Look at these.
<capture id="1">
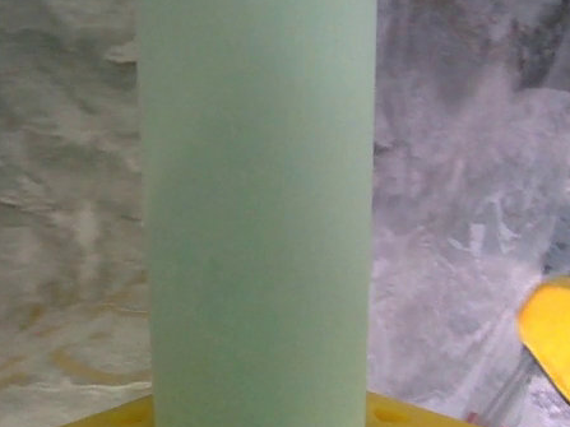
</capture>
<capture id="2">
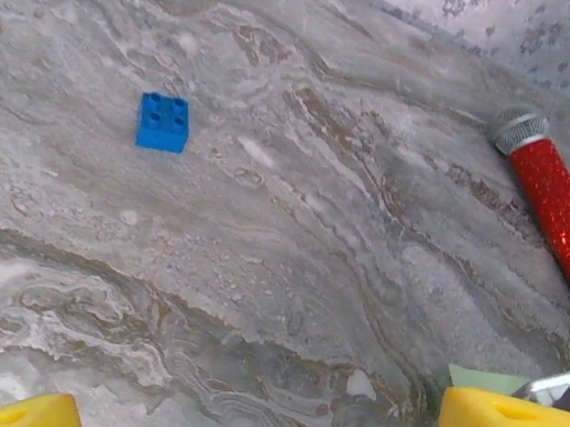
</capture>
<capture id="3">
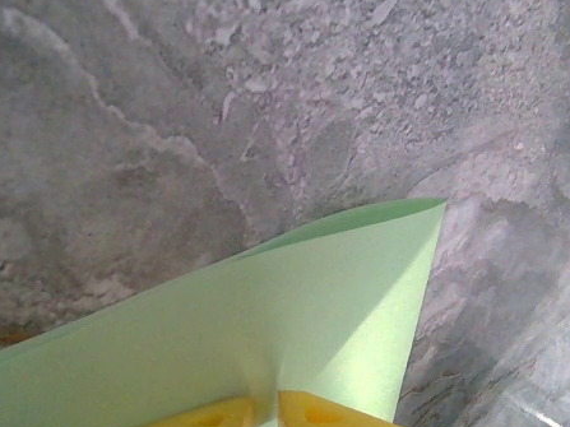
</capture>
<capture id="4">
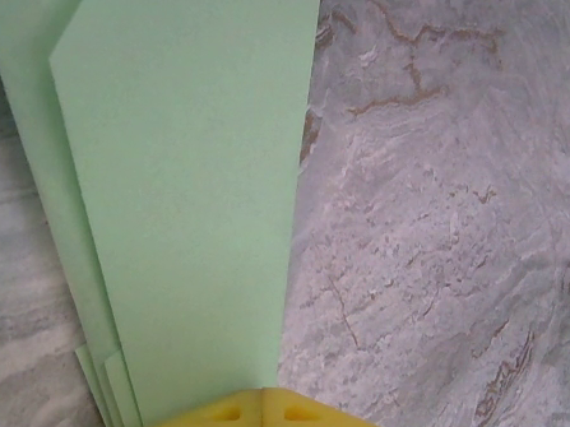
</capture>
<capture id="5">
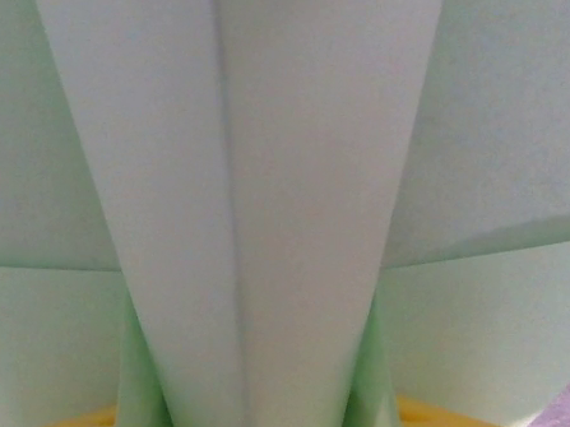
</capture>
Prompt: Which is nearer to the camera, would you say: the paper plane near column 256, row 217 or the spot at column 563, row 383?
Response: the paper plane near column 256, row 217

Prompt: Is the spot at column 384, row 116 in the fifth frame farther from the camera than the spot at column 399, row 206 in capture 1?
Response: no

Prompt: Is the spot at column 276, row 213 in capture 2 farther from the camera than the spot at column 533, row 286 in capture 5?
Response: yes

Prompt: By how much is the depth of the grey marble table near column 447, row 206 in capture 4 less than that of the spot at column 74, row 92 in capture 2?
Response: 0.181 meters

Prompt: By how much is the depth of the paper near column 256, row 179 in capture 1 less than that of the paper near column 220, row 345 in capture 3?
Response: 0.028 meters

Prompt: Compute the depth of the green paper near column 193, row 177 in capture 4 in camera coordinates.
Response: 0.076 meters

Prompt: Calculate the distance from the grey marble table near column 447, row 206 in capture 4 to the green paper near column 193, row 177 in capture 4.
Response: 0.096 meters

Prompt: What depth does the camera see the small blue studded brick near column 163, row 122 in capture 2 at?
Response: 0.327 meters

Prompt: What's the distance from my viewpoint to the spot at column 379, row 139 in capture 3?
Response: 0.089 meters

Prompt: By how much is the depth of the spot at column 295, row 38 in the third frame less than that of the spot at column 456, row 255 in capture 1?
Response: 0.218 meters

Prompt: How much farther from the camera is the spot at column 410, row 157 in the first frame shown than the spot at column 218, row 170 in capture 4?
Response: 0.127 meters

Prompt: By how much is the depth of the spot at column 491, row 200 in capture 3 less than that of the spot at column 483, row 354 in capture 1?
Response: 0.271 meters

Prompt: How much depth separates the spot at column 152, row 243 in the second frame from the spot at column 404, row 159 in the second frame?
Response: 0.147 meters

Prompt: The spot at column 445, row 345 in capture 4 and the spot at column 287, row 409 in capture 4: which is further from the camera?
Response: the spot at column 445, row 345 in capture 4

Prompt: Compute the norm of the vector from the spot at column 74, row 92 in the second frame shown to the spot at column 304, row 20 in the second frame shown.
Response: 0.246 meters

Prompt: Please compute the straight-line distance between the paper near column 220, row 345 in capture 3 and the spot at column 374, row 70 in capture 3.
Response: 0.050 meters

